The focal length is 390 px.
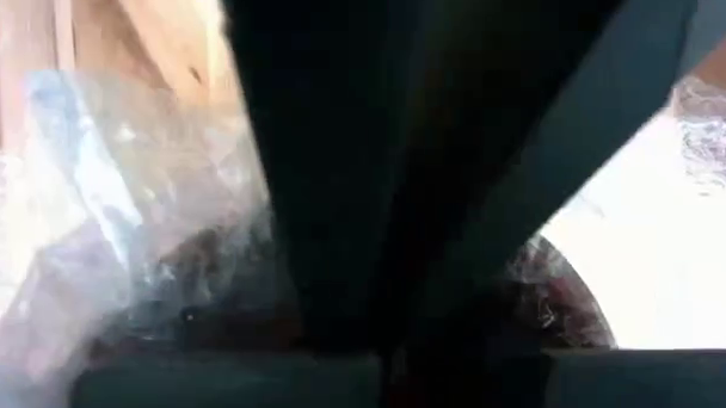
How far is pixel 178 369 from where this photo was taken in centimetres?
3.4

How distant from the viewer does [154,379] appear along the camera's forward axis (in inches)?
1.34

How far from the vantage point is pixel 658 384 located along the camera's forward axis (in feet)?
0.115

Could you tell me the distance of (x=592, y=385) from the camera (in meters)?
0.035

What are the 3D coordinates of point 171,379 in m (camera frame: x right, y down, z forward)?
(-0.017, 0.016, 0.034)

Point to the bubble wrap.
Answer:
[165,220]

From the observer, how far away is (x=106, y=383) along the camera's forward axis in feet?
0.112

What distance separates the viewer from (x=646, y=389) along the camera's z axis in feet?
0.114

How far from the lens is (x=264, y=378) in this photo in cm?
3.5

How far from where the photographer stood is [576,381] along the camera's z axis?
1.36 inches

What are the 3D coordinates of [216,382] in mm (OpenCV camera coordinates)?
(-13, 16, 34)
